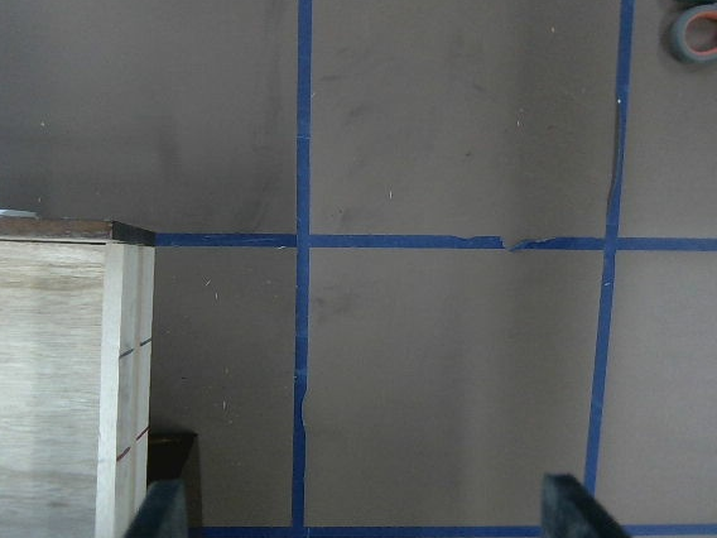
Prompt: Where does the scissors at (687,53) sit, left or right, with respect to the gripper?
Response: Right

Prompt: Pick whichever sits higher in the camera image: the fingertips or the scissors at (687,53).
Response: The scissors at (687,53)

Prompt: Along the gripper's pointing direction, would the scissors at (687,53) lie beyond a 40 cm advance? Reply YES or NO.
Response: NO

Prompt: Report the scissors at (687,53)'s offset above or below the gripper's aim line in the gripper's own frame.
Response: 19.2 cm up

